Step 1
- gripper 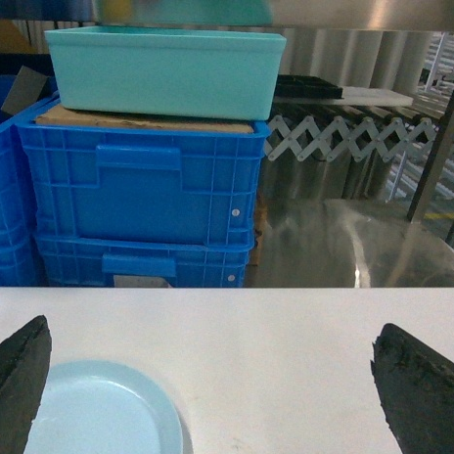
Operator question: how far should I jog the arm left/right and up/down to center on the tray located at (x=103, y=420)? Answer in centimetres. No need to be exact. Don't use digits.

Left eight centimetres, down twenty-five centimetres

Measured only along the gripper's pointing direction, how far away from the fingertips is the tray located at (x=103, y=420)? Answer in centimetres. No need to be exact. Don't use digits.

Fifteen centimetres

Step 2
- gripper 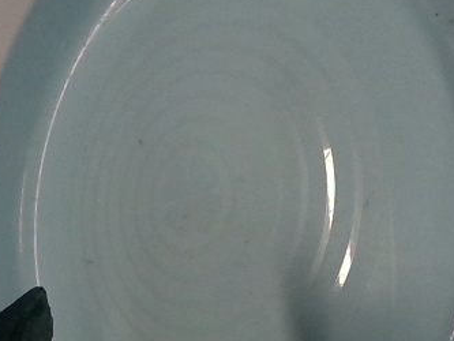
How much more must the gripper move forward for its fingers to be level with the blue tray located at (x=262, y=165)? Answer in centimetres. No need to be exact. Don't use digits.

Four centimetres

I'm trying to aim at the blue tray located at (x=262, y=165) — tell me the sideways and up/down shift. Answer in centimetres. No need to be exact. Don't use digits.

Left zero centimetres, up one centimetre

